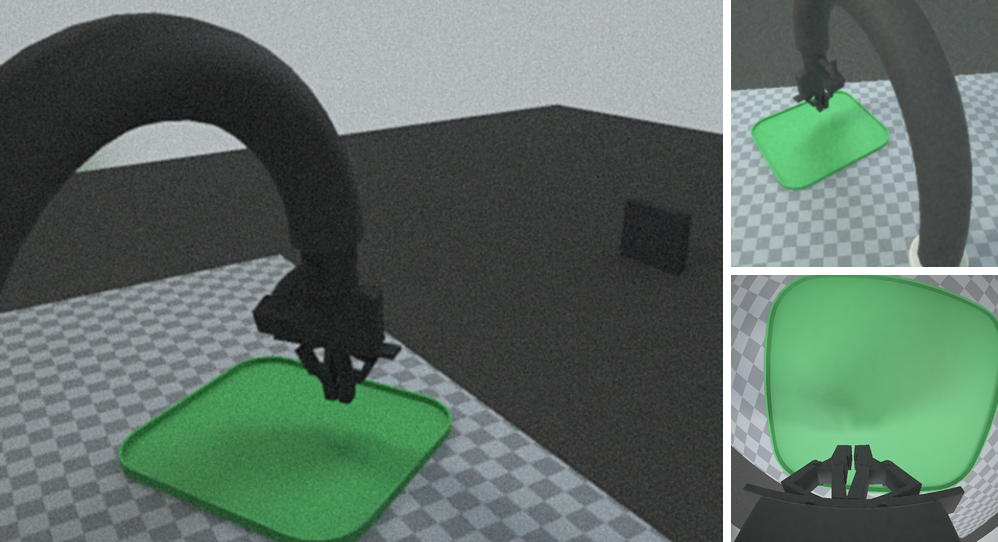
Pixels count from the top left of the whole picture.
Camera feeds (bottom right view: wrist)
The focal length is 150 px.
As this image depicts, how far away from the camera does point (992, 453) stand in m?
0.167

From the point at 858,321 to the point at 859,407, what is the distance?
0.079 m

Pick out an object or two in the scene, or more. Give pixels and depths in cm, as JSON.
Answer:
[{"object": "tray", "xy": [882, 375], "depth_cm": 13.3}]

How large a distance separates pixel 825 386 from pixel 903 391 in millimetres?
72

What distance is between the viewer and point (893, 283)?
10.4cm

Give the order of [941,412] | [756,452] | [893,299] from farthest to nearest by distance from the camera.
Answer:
[756,452] → [941,412] → [893,299]

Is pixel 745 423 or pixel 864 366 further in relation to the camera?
pixel 745 423

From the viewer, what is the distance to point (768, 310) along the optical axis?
114 millimetres

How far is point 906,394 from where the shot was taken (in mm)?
138

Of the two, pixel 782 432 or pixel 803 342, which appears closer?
pixel 803 342

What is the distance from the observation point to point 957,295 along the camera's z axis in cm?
9.8

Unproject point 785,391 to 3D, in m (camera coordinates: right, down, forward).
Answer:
(-0.080, -0.017, 0.138)

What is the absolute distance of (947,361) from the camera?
0.127 metres

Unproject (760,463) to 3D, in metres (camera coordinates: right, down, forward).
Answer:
(-0.151, 0.080, 0.174)

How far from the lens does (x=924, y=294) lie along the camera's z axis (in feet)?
0.350

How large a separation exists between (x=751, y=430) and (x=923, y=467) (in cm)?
22.3

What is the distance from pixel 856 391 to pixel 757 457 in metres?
0.170

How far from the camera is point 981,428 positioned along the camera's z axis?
14.9 centimetres
